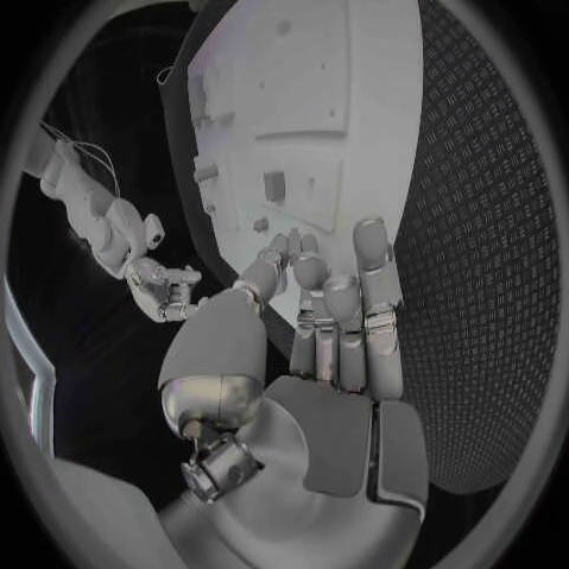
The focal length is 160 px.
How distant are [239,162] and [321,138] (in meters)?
0.125

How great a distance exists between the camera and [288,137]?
0.128 m

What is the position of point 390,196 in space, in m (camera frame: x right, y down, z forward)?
(0.076, -0.051, 0.093)

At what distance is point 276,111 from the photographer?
0.378ft

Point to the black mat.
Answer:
(474, 238)

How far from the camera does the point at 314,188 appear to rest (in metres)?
0.128

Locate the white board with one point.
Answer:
(302, 71)

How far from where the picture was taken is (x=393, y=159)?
0.081 meters

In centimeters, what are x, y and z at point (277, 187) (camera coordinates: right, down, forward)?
(-0.7, -7.4, 14.2)

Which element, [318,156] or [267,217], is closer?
[318,156]

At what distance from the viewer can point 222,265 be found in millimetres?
439

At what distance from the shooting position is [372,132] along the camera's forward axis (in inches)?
3.21

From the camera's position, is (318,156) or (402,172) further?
(318,156)

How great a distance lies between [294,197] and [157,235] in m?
0.283

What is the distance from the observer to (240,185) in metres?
0.204

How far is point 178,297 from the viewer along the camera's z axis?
0.968 feet

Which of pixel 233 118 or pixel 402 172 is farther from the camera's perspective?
pixel 233 118

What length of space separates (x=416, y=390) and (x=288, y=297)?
0.206 meters

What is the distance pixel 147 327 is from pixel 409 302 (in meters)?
1.363
